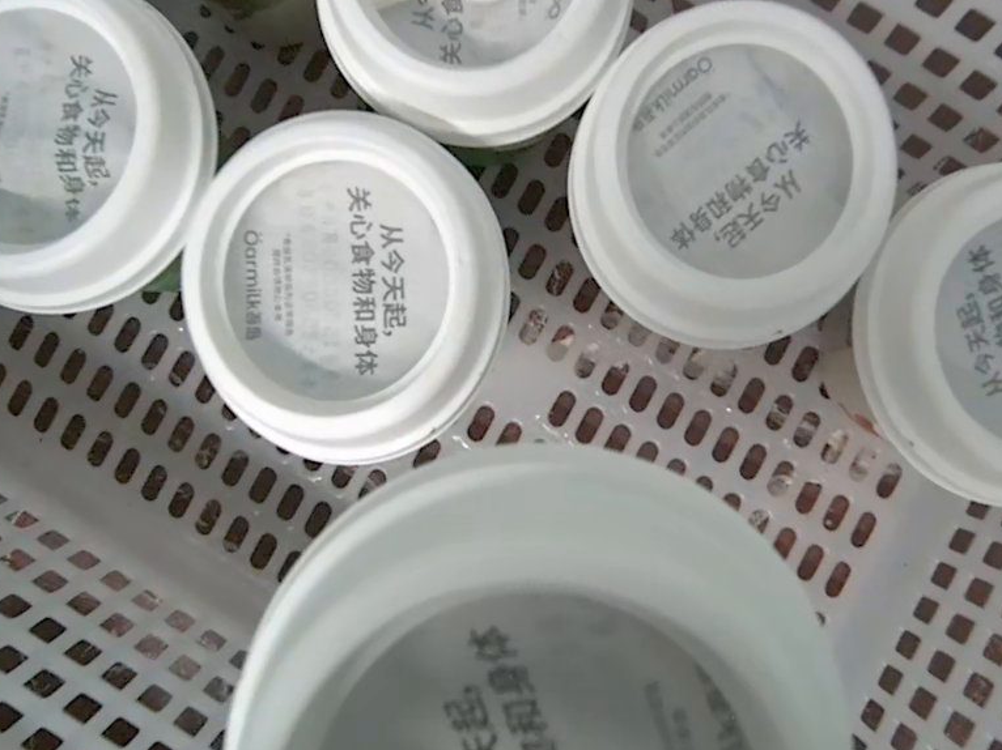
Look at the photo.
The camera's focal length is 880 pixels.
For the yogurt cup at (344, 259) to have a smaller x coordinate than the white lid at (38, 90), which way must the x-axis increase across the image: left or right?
Left

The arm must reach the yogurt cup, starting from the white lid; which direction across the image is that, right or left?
Right

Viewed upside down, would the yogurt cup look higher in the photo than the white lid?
Yes

